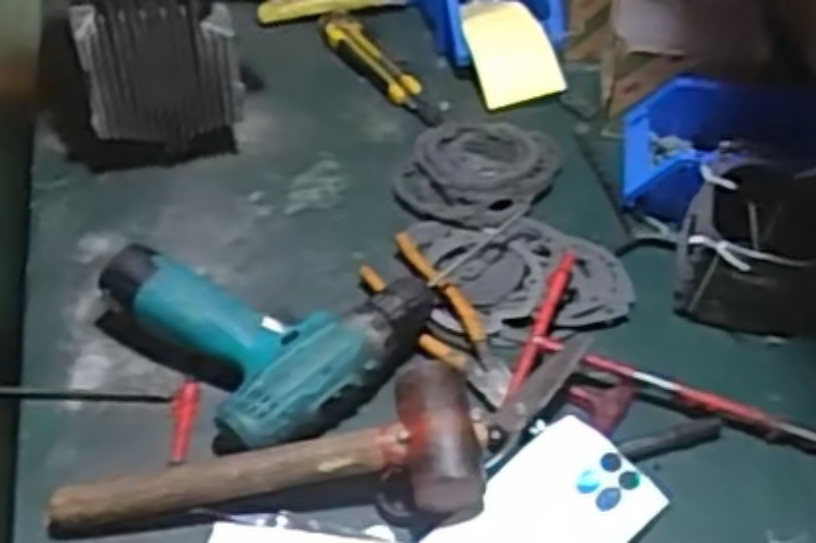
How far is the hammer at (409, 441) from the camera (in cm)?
76.6
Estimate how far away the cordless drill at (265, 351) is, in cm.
84.8
